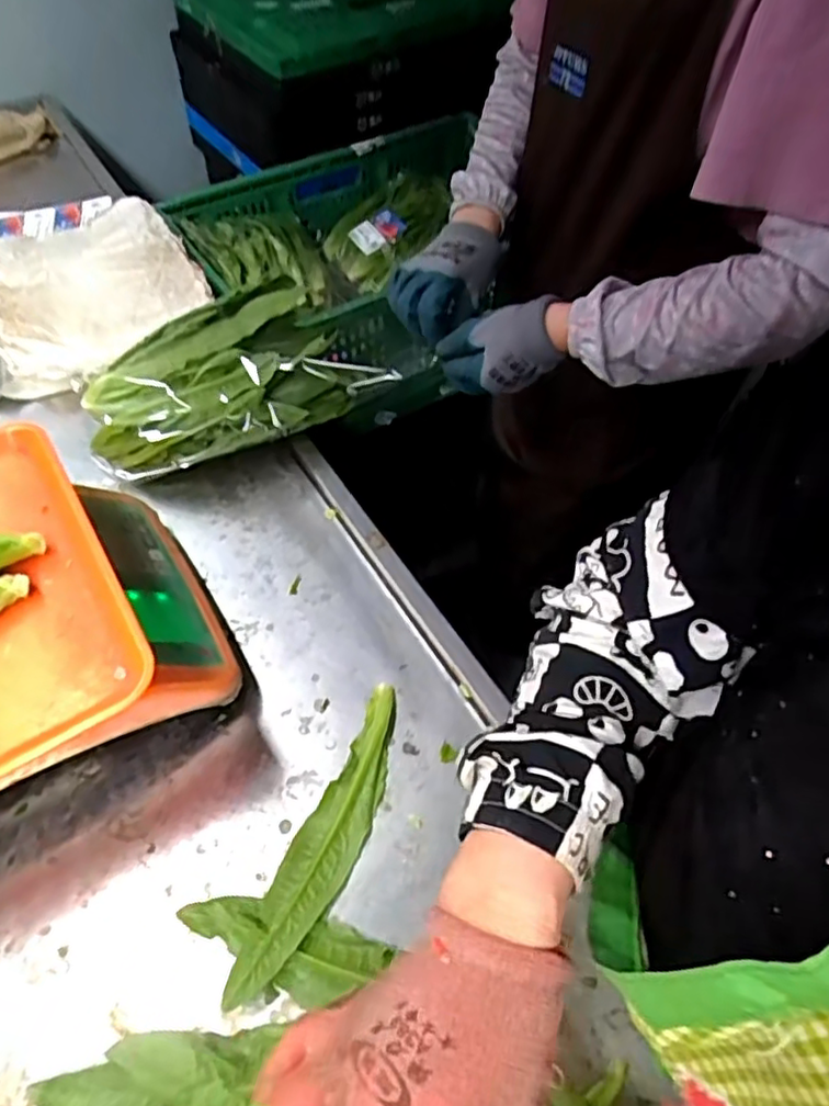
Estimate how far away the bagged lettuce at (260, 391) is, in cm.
69.2
